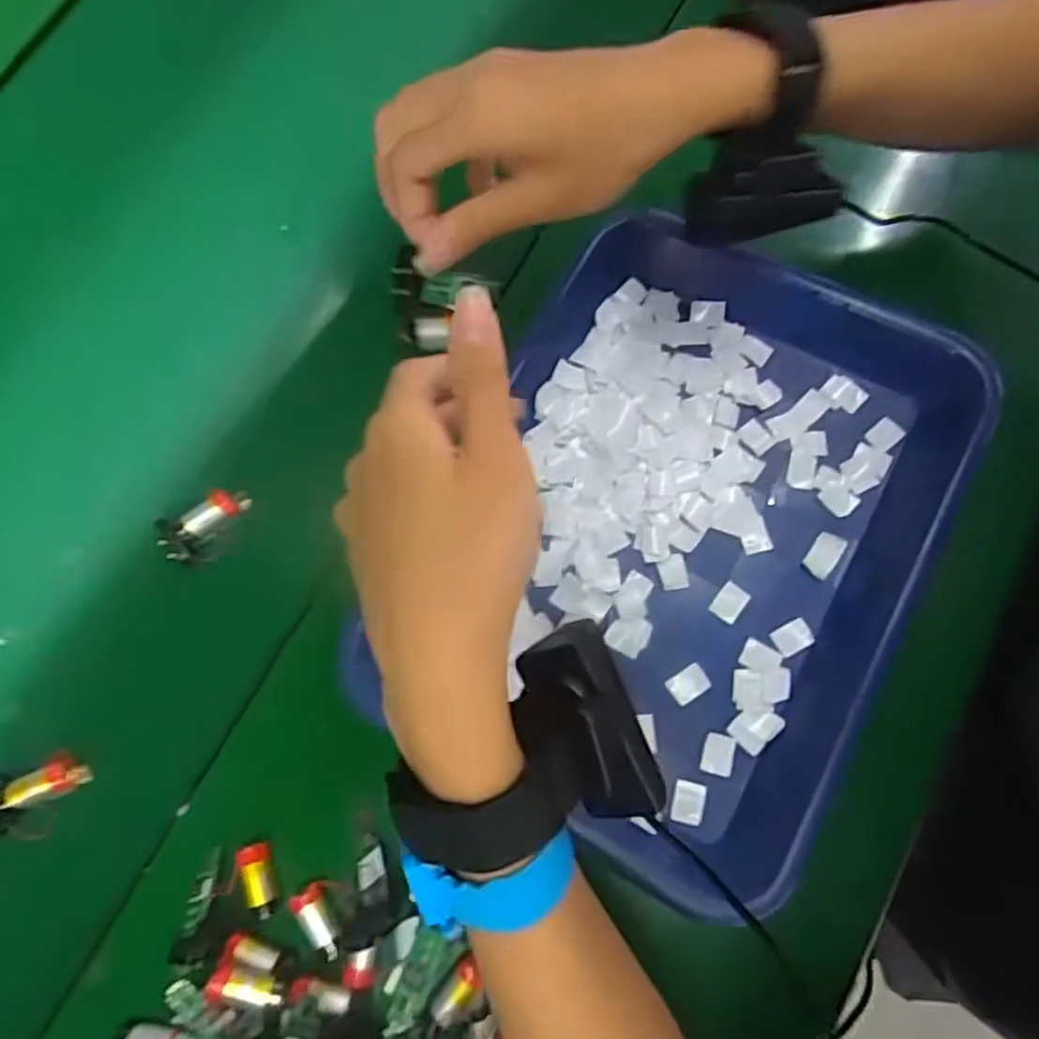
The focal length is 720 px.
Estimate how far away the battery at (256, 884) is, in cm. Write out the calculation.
Edges: (250, 843), (262, 919)
True size ≈ 3.9 cm
Size in the image = √((262 − 250)² + (919 − 843)²) = 77 px
Depth = focal length × true size ÷ size in the image = 720 × 3.9 ÷ 77 = 36.5 cm
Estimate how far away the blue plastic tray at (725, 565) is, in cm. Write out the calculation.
Edges: (824, 278), (577, 839)
True size ≈ 34.1 cm
Size in the image = √((824 − 577)² + (839 − 278)²) = 613 px
Depth = focal length × true size ÷ size in the image = 720 × 34.1 ÷ 613 = 40.1 cm
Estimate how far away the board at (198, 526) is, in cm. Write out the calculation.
Edges: (161, 549), (251, 500)
True size ≈ 6.0 cm
Size in the image = √((251 − 161)² + (549 − 500)²) = 102 px
Depth = focal length × true size ÷ size in the image = 720 × 6.0 ÷ 102 = 42.4 cm
